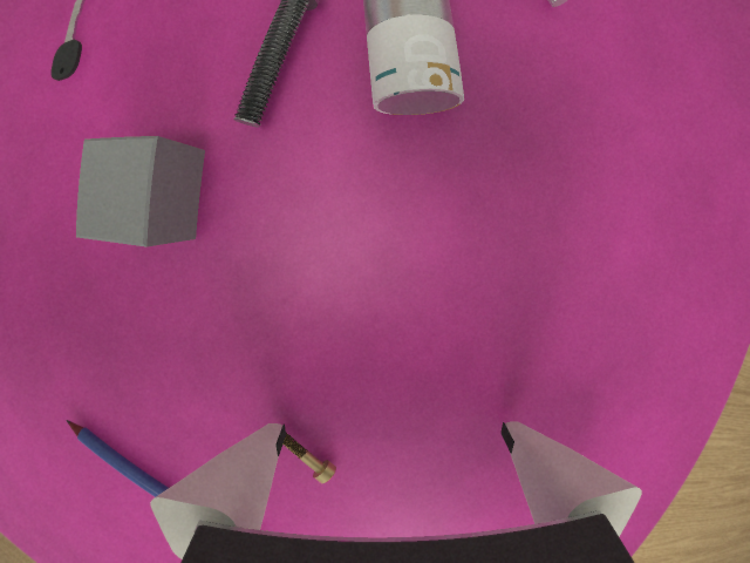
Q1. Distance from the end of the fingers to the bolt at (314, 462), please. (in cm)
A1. Roughly 4.2cm.

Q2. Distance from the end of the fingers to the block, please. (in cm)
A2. Roughly 14.2cm.

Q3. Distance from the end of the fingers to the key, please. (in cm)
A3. Roughly 27.1cm.

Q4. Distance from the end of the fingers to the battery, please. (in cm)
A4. Roughly 14.8cm.

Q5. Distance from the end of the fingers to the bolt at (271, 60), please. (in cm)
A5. Roughly 16.3cm.

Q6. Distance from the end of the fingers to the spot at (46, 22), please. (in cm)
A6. Roughly 32.0cm.

